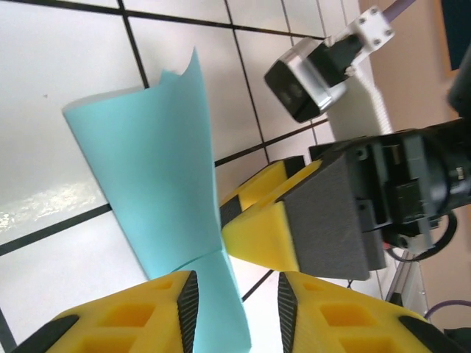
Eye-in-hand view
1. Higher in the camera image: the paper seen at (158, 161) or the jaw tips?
the paper seen at (158, 161)
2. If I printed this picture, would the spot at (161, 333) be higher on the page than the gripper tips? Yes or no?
no
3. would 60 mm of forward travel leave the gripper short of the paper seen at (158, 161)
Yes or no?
yes
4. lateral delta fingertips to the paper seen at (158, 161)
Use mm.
46 left
